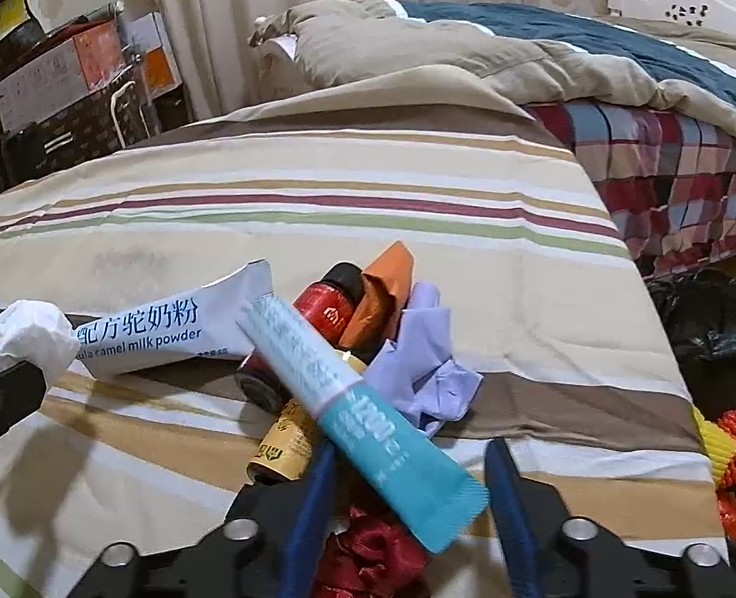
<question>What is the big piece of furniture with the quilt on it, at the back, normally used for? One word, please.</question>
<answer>Sleeping</answer>
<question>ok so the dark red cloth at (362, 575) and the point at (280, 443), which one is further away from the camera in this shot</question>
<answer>The point at (280, 443)</answer>
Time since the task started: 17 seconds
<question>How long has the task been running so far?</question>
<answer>17 seconds</answer>
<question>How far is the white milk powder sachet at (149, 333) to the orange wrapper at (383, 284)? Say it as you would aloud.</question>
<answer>Ten centimetres</answer>
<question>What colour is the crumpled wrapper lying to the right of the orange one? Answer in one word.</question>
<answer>Lavender</answer>
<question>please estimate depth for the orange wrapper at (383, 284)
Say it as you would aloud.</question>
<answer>Fifteen centimetres</answer>
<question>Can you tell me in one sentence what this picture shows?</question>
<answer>A gripper hovers over a striped cloth holding a pile of sachets, small bottles and crumpled wrappers, with a bed in the background.</answer>
